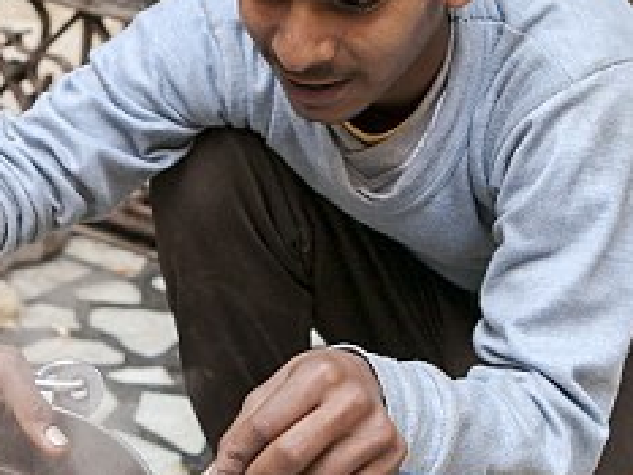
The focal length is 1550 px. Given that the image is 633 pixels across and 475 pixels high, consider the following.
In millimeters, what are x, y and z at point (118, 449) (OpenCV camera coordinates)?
(-198, 212, 1544)

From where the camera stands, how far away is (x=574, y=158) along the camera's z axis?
177cm

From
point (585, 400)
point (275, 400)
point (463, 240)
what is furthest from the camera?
point (463, 240)

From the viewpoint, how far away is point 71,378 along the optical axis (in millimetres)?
1671

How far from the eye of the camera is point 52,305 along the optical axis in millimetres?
3480

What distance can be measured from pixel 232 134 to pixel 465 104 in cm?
40

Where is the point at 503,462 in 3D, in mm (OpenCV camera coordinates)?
(190, 231, 1620)

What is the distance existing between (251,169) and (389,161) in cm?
28

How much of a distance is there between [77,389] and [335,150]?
0.54m

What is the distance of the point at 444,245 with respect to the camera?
2064 millimetres

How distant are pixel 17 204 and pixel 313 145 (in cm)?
40

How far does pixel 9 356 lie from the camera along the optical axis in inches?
60.3

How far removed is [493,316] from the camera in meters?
1.79

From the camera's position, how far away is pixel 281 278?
2.26 meters

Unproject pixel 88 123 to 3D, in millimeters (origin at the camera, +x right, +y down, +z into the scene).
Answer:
(-303, -152, 2048)

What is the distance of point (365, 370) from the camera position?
4.88 feet

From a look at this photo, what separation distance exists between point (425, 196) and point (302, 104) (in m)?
0.27

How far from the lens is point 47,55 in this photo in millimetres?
3739

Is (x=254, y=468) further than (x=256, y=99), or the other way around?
(x=256, y=99)

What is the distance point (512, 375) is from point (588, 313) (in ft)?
0.42

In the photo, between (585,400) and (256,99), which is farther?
(256,99)

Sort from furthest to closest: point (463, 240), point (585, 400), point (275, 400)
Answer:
point (463, 240)
point (585, 400)
point (275, 400)
